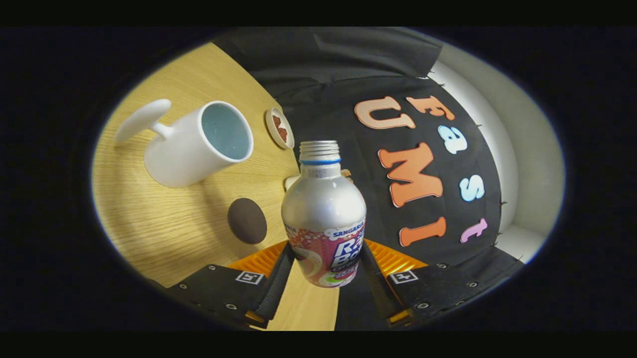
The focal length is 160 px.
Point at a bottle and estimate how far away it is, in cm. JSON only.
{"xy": [323, 209], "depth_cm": 9.8}
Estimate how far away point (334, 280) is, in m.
0.12
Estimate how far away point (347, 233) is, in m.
0.10
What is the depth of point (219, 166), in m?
0.10
